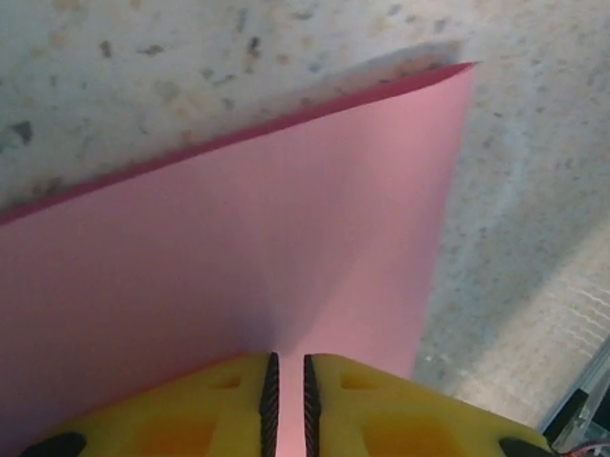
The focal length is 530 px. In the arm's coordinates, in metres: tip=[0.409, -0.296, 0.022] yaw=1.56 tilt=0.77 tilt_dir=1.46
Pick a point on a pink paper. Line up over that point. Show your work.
Pink paper: at (285, 238)
Going straight down, the gripper lands at: (270, 360)
Offset right in the picture ≈ 0.005 m
Offset up in the picture ≈ 0.025 m
Picture right, in the arm's axes = (cos(yaw), sin(yaw)) = (cos(1.56), sin(1.56)) = (0.011, 1.000)
Picture up, in the arm's axes = (-sin(yaw), cos(yaw)) = (-1.000, 0.011)
Move = offset right × picture right + offset up × picture up = 0.005 × (0.011, 1.000) + 0.025 × (-1.000, 0.011) = (-0.025, 0.005) m
Target = tip + move = (0.409, -0.296) + (-0.025, 0.005) = (0.384, -0.291) m
Length of the move = √((-0.025)² + 0.005²) = 0.025 m
Already lined up (within 0.02 m)? 0.025 ≥ 0.02, so no
